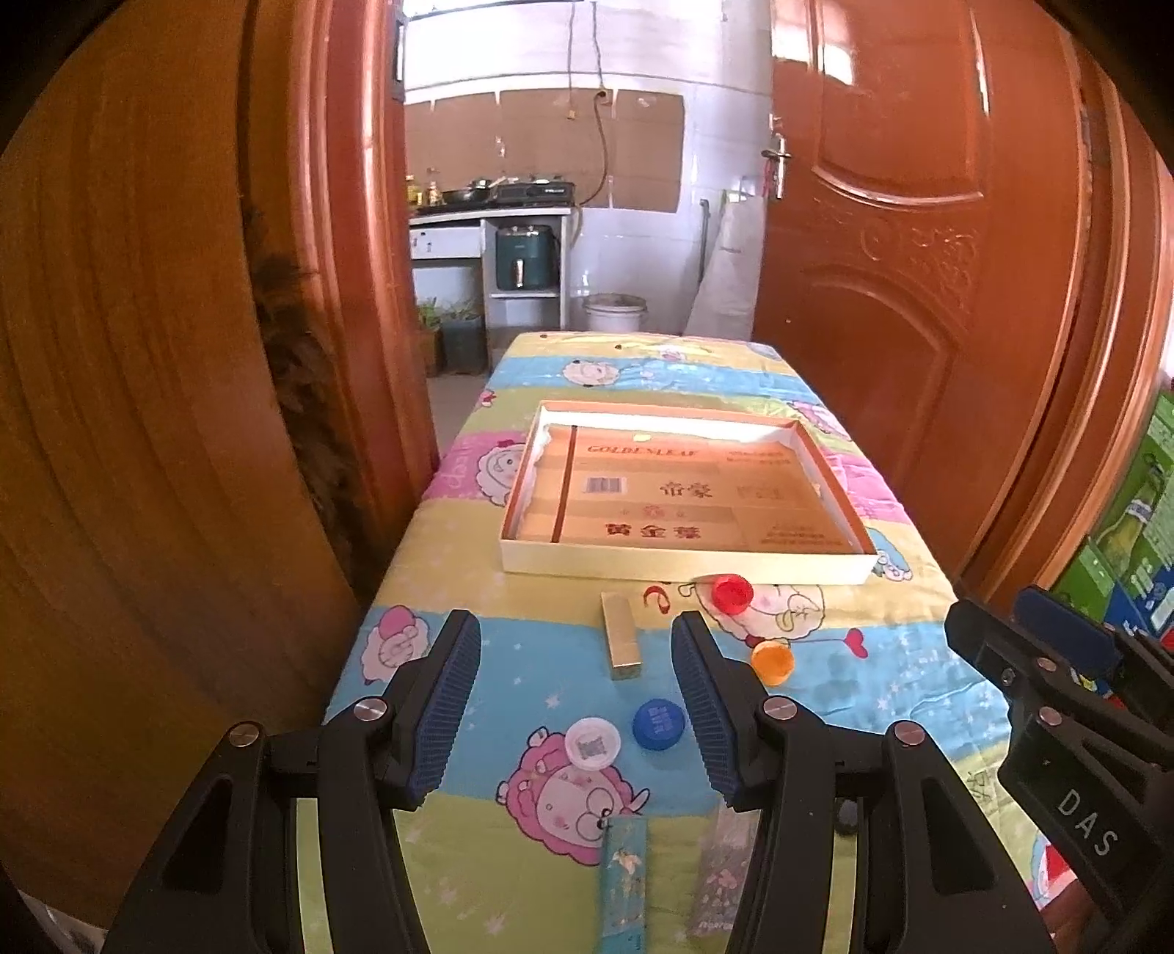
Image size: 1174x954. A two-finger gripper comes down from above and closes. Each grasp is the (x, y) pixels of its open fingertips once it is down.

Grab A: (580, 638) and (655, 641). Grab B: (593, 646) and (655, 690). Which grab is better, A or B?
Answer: A

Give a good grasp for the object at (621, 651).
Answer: [[588, 640], [649, 636]]

